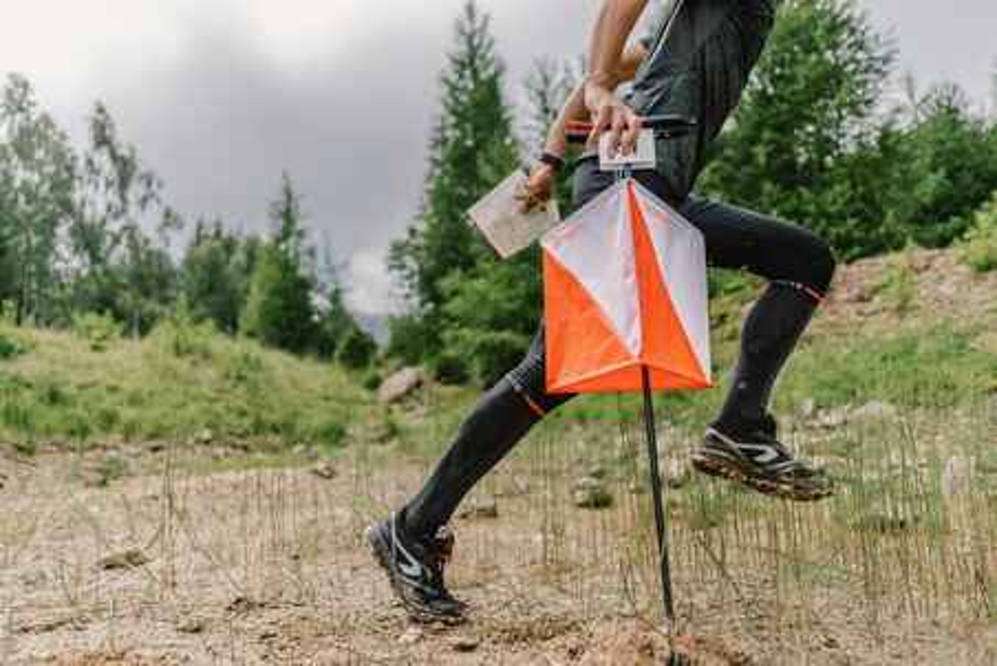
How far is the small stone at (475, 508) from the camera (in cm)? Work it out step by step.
Edge pixels: (457, 515), (498, 513)
True size ≈ 18.9 cm
Apparent size = √((498 - 457)² + (515 - 513)²) = 41 px
Focal length ≈ 850 px
Distance from the camera = focal length × true size / apparent size = 850 × 18.9 / 41 = 391.8 cm
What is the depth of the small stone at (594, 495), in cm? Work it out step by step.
Edge pixels: (573, 497), (614, 497)
True size ≈ 18.6 cm
Apparent size = 614 - 573 = 41 px
Distance from the camera = focal length × true size / apparent size = 850 × 18.6 / 41 = 385.6 cm
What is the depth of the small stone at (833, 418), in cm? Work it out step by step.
Edge pixels: (814, 422), (848, 416)
True size ≈ 22.4 cm
Apparent size = √((848 - 814)² + (422 - 416)²) = 35 px
Distance from the camera = focal length × true size / apparent size = 850 × 22.4 / 35 = 544.0 cm
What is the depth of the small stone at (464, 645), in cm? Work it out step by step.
Edge pixels: (450, 645), (479, 645)
True size ≈ 6.8 cm
Apparent size = 479 - 450 = 29 px
Distance from the camera = focal length × true size / apparent size = 850 × 6.8 / 29 = 199.3 cm
